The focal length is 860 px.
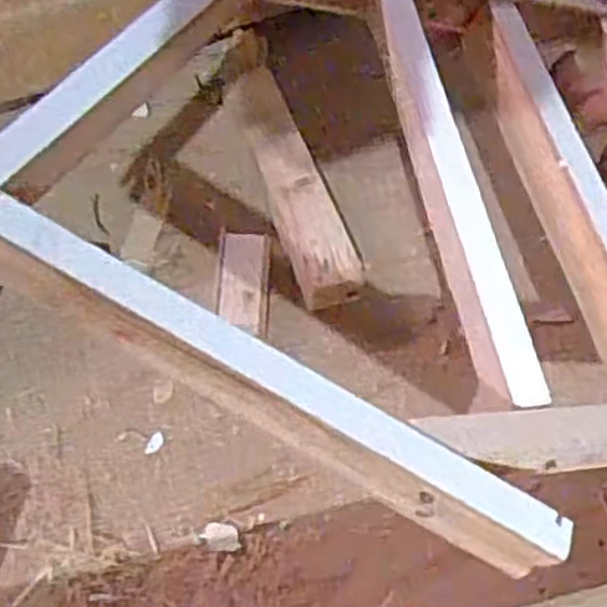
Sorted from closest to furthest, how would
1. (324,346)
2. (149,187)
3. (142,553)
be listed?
(142,553), (324,346), (149,187)

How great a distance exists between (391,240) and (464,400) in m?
0.068

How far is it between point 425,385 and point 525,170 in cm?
8.3

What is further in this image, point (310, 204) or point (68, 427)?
point (310, 204)

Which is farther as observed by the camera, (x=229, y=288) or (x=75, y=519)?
(x=229, y=288)

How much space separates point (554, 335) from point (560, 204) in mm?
83

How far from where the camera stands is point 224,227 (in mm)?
316

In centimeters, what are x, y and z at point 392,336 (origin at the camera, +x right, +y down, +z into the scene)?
(3.1, 1.2, 30.2)

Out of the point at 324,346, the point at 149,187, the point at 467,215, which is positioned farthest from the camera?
the point at 149,187

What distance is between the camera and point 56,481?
0.268 meters

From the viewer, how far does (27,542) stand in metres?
0.258

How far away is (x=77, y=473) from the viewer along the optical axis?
26.9 cm

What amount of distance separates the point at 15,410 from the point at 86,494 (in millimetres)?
38

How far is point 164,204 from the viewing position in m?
0.321

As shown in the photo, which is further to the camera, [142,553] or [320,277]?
[320,277]

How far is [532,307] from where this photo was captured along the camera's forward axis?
12.34 inches

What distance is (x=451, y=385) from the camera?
29.3 centimetres

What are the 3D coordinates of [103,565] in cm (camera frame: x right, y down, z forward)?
(-5.9, 7.7, 25.6)

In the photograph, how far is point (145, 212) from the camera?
0.318 metres

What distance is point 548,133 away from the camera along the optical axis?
0.794 ft

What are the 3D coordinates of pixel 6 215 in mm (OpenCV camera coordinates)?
(-58, -17, 165)

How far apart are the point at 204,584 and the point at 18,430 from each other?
0.078 meters
